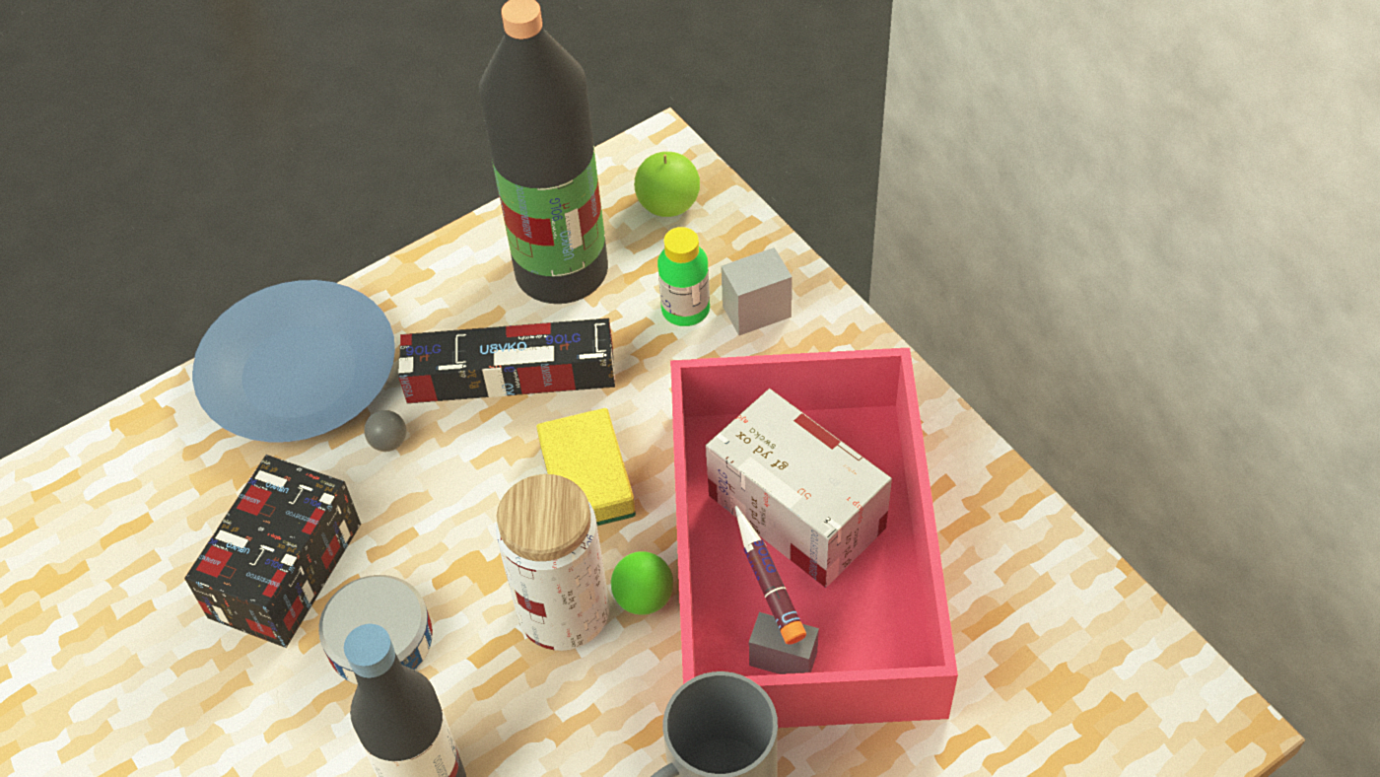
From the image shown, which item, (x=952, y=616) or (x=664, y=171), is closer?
(x=952, y=616)

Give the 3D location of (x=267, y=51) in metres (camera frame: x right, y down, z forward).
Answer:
(-0.712, -0.568, 2.786)

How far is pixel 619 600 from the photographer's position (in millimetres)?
1299

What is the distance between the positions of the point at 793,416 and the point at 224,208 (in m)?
1.517

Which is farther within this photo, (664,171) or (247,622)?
(664,171)

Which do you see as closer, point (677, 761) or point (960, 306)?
point (677, 761)

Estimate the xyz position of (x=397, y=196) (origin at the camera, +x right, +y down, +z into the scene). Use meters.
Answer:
(-0.457, -0.299, 2.580)

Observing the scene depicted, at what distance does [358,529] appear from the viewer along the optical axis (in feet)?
4.527

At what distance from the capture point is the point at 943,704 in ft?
4.066

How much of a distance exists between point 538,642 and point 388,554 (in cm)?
15.9

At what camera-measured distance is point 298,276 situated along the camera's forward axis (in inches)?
98.10

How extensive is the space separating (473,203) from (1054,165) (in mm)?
1136

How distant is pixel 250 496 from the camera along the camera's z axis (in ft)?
4.341

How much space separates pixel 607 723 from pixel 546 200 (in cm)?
44.1

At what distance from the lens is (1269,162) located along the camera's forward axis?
1.407m

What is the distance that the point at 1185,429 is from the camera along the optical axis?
171.7cm

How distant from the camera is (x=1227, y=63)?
1.389 metres
